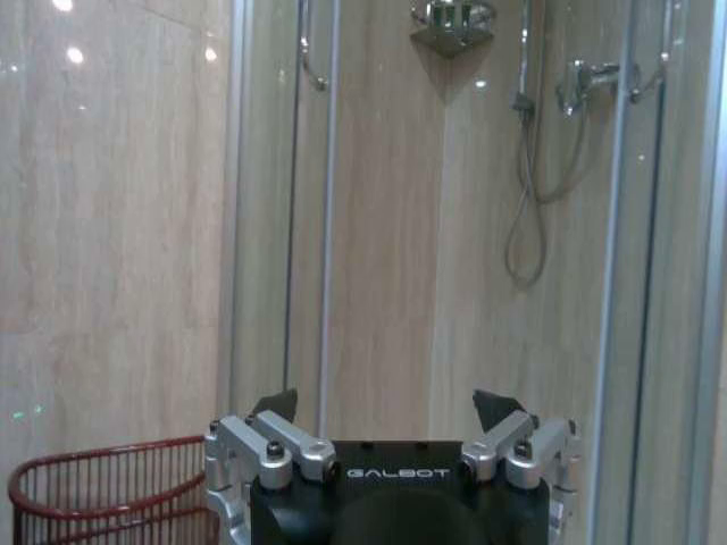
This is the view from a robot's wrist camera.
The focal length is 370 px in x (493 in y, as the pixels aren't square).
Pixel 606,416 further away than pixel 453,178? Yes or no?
No

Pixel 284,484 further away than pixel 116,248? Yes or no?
No

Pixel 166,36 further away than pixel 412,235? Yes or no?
No

